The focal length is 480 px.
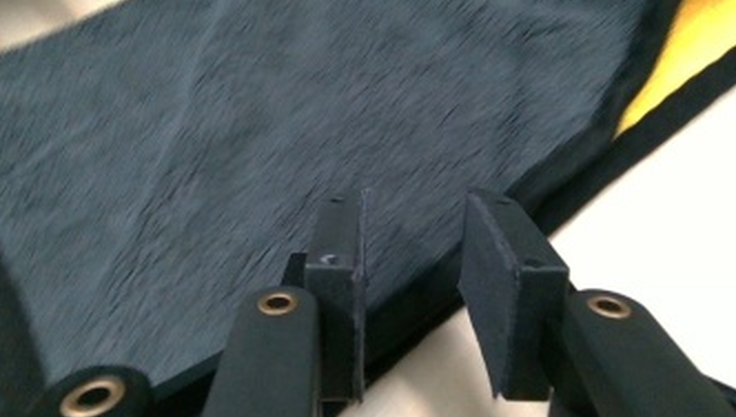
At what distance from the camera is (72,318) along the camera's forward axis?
141 millimetres

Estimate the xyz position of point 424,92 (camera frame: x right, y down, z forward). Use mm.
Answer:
(19, -40, 165)

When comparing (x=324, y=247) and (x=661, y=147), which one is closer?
(x=324, y=247)

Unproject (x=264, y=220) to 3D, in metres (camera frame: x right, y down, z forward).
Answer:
(-0.031, 0.004, 0.144)

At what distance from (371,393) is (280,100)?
0.343 feet

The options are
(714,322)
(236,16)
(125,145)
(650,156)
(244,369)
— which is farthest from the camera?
(236,16)

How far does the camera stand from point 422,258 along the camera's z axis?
0.401 feet

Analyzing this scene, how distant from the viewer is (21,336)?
0.465ft

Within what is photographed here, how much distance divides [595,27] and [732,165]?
0.214ft

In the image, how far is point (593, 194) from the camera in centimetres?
13.7

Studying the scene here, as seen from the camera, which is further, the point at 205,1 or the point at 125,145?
the point at 205,1

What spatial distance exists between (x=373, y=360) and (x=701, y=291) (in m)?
0.083

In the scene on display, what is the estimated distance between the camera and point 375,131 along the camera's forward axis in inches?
6.27

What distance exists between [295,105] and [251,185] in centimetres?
3.5

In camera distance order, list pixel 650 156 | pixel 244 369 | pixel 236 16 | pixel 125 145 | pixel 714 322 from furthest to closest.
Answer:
pixel 236 16 → pixel 125 145 → pixel 650 156 → pixel 714 322 → pixel 244 369

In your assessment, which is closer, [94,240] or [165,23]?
[94,240]

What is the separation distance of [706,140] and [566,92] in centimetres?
4.2

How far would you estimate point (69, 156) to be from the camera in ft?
0.577

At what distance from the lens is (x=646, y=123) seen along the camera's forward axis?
14.6 centimetres

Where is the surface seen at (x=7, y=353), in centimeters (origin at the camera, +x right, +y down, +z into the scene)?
(-10.5, 4.2, 13.9)

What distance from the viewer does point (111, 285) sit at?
14.4 centimetres

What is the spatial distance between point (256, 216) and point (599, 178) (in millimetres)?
103

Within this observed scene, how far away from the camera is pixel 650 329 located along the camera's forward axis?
0.063 meters
